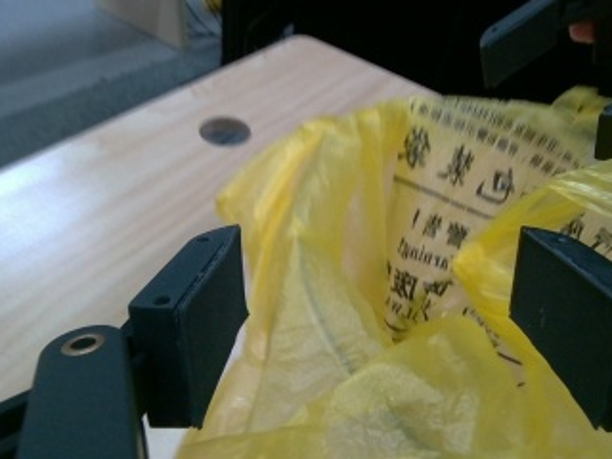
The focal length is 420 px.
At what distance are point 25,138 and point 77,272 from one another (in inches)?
52.26

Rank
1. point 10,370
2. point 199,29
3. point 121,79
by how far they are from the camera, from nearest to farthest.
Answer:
point 10,370
point 121,79
point 199,29

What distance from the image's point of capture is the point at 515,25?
177mm

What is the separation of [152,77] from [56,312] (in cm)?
163.1

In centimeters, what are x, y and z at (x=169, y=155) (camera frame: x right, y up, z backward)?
(-12.2, 6.6, -38.5)

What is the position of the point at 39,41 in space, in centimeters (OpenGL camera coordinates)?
(-107.3, 76.3, -177.0)

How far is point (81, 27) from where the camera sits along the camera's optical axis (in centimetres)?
189.6

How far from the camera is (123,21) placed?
78.41 inches

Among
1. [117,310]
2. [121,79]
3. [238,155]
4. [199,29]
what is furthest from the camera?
[199,29]

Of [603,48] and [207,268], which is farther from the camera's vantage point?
[603,48]

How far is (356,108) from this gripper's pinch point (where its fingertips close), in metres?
0.397

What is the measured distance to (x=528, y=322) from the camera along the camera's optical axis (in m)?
0.089

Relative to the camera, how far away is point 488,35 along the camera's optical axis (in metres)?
0.184

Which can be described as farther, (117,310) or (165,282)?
(117,310)

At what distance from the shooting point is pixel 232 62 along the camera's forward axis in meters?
1.569

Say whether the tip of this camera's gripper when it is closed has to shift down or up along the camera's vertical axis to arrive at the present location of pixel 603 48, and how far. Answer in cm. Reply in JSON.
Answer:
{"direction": "up", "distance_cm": 9.8}

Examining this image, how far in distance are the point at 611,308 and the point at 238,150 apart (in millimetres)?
367

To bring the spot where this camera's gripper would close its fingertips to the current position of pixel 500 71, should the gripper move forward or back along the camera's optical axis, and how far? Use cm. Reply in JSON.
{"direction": "forward", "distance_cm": 7.7}

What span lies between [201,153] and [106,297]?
6.38 inches

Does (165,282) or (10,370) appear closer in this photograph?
(165,282)

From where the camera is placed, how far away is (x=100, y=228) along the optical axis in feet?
1.050

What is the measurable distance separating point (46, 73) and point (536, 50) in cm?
185.8

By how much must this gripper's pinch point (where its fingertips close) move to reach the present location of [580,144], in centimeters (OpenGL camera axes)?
(9.6, 4.4, -5.3)

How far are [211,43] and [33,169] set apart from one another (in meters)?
1.808

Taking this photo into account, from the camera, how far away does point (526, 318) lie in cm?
8.9

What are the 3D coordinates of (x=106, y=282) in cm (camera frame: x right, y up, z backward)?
(-13.3, -3.5, -29.0)

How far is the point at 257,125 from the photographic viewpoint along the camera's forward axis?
0.432 m
